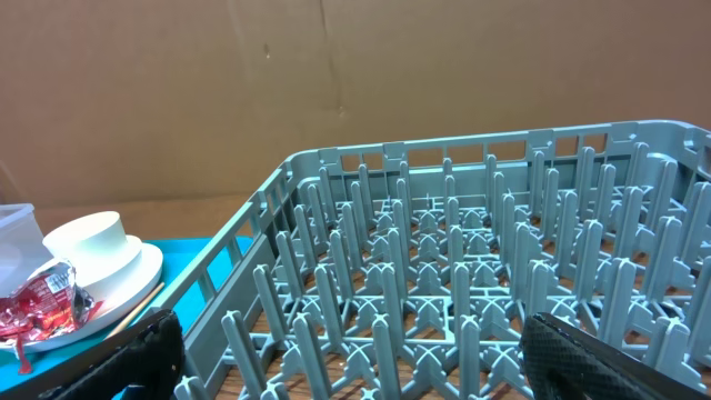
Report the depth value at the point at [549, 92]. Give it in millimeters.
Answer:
515
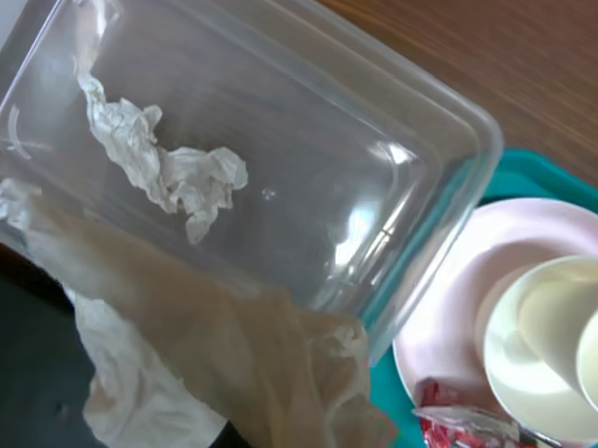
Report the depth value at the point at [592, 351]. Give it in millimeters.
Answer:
224
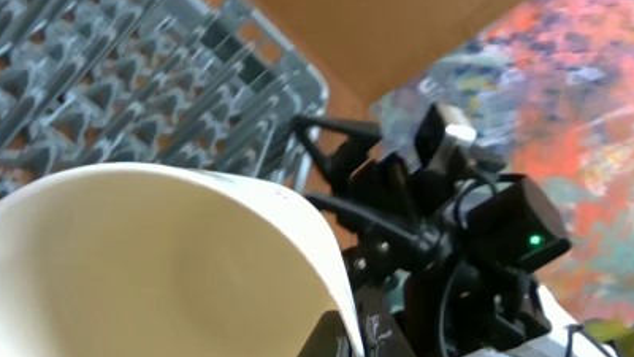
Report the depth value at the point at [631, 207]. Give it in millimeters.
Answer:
997
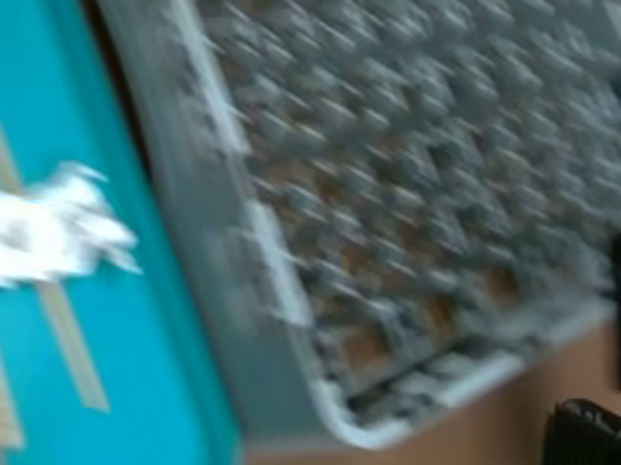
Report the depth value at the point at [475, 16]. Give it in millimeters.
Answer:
628
